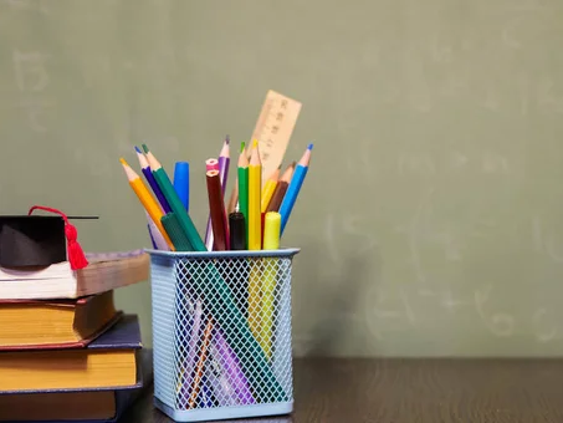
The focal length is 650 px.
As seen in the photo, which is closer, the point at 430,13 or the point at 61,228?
the point at 61,228

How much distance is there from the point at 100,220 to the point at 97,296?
0.75 ft

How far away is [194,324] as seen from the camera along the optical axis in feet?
1.70

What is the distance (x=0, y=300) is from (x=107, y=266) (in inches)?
4.0

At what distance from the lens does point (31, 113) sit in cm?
78

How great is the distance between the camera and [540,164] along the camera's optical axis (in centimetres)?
77

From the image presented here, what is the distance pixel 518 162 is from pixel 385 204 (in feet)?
0.54

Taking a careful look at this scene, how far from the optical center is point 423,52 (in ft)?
2.53

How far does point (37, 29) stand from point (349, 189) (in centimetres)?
42

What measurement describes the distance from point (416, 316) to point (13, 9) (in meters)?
0.61

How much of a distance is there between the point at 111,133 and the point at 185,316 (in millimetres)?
335

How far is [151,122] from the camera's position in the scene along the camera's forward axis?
2.54 ft

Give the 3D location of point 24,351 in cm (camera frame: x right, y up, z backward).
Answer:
(-19, -10, -48)

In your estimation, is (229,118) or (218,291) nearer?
(218,291)

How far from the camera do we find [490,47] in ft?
2.53

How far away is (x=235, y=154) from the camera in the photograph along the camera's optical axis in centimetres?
77

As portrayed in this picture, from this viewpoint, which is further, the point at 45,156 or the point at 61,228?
the point at 45,156

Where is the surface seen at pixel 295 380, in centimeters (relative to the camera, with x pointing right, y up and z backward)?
(1, -17, -65)

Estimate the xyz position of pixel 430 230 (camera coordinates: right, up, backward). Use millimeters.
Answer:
(178, -23, -772)

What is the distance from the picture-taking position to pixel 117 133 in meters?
0.78

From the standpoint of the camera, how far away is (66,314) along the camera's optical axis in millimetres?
481
